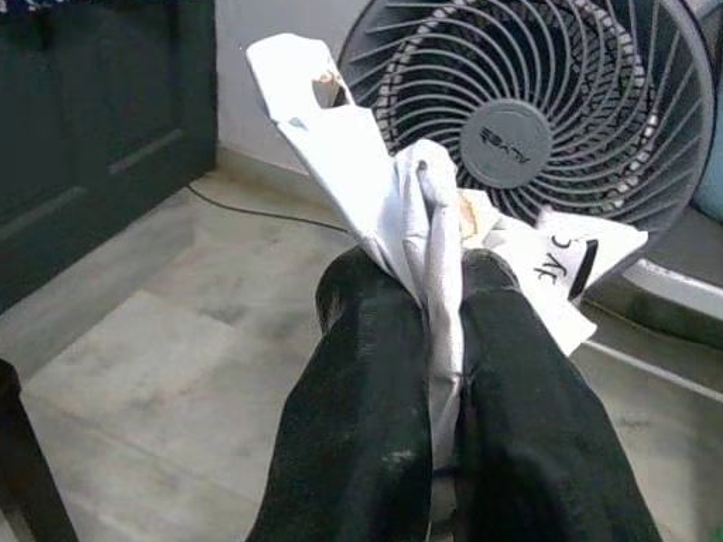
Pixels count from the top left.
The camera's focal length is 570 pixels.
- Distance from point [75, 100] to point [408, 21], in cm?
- Roughly 87.8 centimeters in a straight line.
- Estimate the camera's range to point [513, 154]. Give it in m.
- 0.377 meters from the camera.
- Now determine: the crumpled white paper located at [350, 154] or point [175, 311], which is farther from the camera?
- Point [175, 311] is farther.
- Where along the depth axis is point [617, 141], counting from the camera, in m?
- 0.363 meters or so.
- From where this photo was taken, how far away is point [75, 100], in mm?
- Somewhere near 1039 millimeters.
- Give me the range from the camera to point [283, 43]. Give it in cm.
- Point [283, 43] sits about 9.6 centimeters away.
